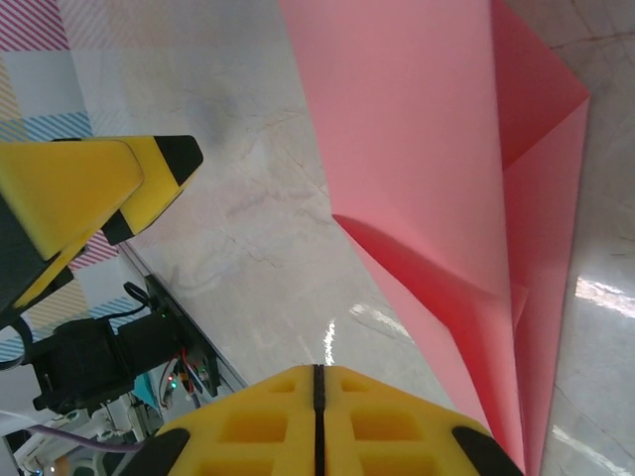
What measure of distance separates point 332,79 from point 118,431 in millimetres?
1498

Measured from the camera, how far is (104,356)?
0.404 metres

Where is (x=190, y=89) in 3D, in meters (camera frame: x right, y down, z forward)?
(-0.082, -0.100, 0.258)

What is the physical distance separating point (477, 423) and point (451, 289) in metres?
0.072

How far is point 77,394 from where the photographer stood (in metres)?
0.378

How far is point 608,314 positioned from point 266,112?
0.162 m

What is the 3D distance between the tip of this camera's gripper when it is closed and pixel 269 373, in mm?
224

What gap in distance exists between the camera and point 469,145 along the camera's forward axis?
0.112 metres

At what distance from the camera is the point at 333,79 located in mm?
150

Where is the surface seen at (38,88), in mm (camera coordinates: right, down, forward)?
(-394, -216, 553)

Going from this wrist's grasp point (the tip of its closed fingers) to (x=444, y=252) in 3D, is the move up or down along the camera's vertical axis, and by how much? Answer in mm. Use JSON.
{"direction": "up", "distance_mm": 31}

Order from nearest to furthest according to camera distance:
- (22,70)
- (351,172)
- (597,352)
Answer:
(597,352) → (351,172) → (22,70)

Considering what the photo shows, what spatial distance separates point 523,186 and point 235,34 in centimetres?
15.9

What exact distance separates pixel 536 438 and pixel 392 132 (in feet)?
0.372

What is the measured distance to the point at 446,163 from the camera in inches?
4.71

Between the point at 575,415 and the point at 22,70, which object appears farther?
the point at 22,70

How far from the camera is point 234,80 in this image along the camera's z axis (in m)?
0.210

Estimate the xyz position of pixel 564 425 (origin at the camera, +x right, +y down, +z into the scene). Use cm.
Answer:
(7.8, 5.8, 12.0)

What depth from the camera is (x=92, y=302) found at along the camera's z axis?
0.713 meters

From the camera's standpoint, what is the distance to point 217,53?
0.215 m

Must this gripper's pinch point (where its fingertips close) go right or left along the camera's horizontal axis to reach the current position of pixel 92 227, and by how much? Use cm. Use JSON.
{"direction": "left", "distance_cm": 7.2}

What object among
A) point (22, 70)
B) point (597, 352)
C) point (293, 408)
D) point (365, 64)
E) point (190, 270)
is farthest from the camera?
point (22, 70)

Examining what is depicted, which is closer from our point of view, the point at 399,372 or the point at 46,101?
the point at 399,372

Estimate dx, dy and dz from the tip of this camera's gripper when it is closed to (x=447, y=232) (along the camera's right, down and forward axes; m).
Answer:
(0.042, -0.037, 0.034)

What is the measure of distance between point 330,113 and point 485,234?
3.09 inches

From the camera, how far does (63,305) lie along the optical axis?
0.679 m

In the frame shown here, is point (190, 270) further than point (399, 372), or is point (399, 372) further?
point (190, 270)
